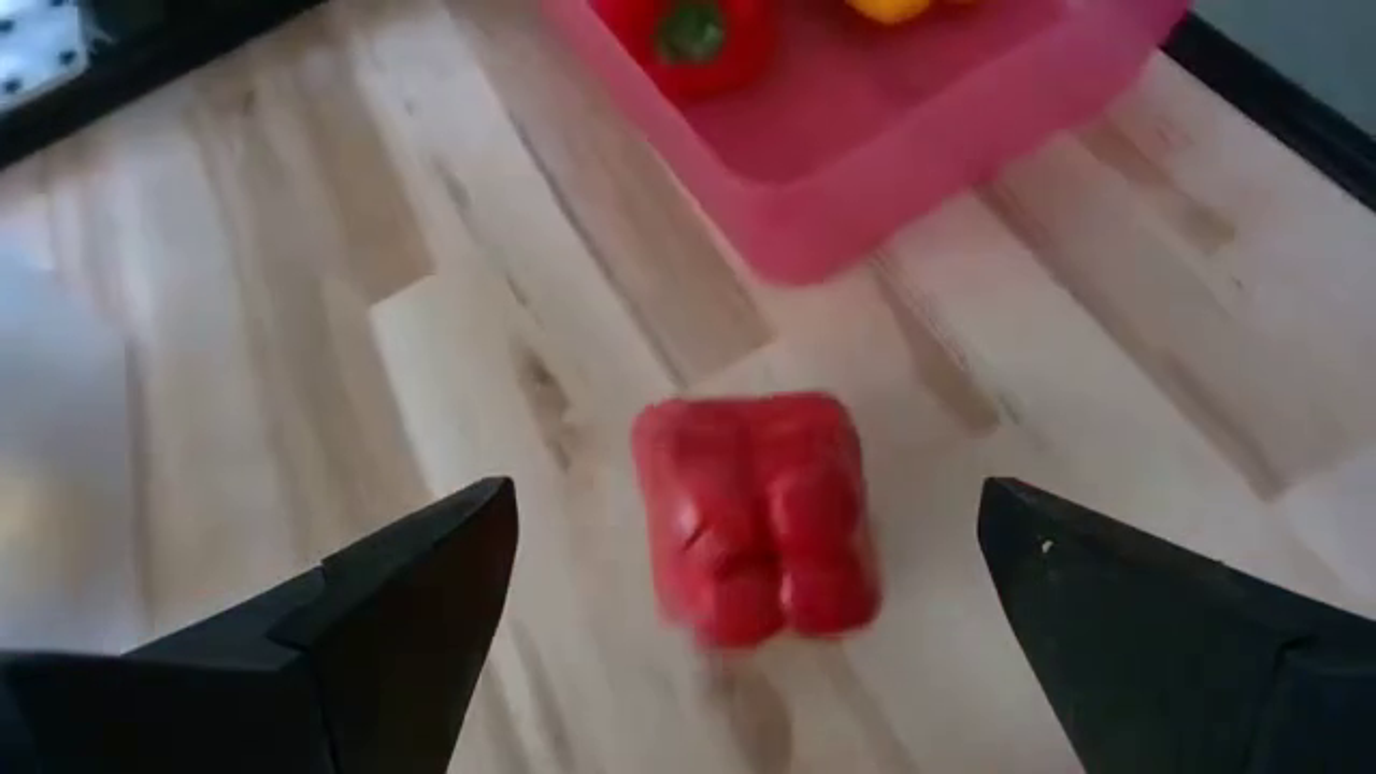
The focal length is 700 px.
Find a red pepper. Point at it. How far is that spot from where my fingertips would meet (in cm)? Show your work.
Where the fingertips would meet: at (757, 514), depth ~ 11.0 cm
Red pepper: at (753, 480), depth ~ 15.3 cm
Forward = object depth - fingertip depth = 15.3 - 11.0 = 4.3 cm
Right of the fingertips ~ 0.3 cm
Down from the fingertips ~ 0.0 cm
Straight-line distance = sqrt(forward**2 + right**2 + down**2) = sqrt(4.3**2 + 0.3**2 + 0.0**2) = 4.3 cm
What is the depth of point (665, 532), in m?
0.154
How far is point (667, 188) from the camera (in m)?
0.279
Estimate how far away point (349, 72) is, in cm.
34.3
